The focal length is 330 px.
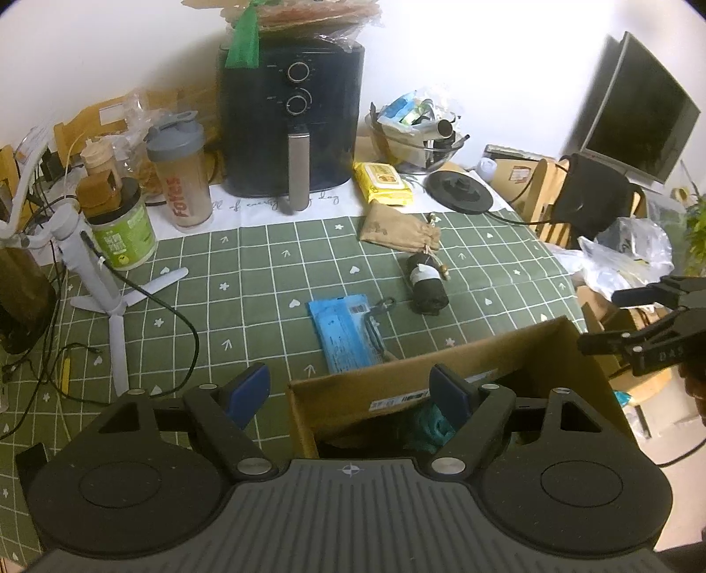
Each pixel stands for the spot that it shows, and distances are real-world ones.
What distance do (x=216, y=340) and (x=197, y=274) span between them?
12.1cm

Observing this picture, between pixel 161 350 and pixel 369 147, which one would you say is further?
pixel 369 147

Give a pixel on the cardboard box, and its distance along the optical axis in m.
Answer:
(463, 362), 0.245 m

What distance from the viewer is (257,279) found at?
46.0cm

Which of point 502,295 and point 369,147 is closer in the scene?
point 502,295

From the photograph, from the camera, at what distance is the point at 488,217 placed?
0.628m

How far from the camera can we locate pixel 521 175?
106.1 cm

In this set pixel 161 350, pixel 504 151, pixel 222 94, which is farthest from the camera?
pixel 504 151

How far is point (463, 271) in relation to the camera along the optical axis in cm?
51.8

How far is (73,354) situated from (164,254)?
222mm

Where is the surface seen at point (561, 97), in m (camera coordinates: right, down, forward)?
(0.756, -0.706, 0.832)

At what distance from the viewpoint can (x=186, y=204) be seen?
456mm

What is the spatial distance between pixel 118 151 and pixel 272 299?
0.411 metres

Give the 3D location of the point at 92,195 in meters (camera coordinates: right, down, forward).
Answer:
(-0.341, -0.131, 0.321)

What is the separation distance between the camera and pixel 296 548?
4.0 cm

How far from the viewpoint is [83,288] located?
40.5 centimetres

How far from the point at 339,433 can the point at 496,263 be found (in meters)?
0.421

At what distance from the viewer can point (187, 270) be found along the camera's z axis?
44.9 cm
